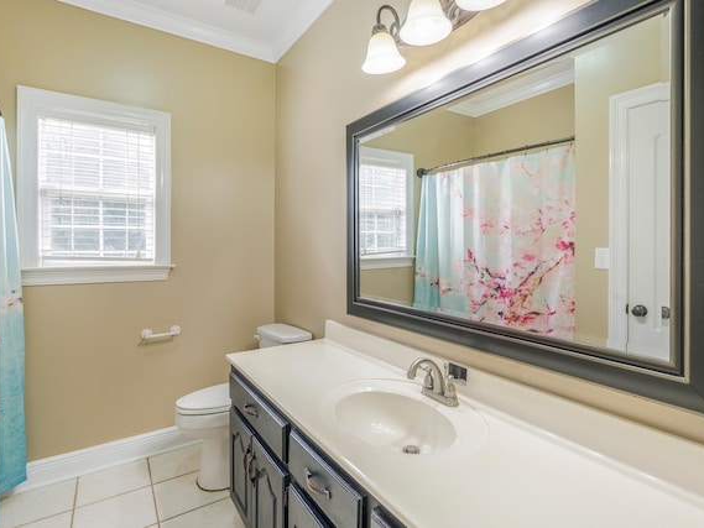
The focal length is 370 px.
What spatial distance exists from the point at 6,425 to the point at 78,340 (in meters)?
0.49

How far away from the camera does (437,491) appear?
0.76 metres

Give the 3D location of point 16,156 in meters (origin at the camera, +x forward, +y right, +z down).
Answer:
(1.99, -1.76, -0.56)

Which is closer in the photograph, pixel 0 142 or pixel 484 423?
pixel 484 423

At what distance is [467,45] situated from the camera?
126cm

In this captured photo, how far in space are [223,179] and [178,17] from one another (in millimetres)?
1007

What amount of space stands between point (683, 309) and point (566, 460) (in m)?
0.43

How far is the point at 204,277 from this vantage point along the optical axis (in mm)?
2540

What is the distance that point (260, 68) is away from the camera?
8.86 ft

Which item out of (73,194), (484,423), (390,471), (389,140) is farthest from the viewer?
(73,194)

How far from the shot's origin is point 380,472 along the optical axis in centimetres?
83

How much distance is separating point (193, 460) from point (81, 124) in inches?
83.1

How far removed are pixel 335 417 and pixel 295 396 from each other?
0.20m

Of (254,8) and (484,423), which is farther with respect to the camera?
(254,8)

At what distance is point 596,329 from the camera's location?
93 cm

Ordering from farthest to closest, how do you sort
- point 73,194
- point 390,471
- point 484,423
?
point 73,194 > point 484,423 > point 390,471

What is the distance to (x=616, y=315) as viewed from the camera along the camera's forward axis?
2.95 ft

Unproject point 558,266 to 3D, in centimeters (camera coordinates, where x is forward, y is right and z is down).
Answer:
(104, 59, 1)

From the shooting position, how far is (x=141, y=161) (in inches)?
91.6

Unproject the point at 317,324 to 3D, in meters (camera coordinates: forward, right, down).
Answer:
(2.25, -0.21, 0.37)

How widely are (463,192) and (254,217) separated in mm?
1760

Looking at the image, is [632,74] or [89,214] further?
[89,214]

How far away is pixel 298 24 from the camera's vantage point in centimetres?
232
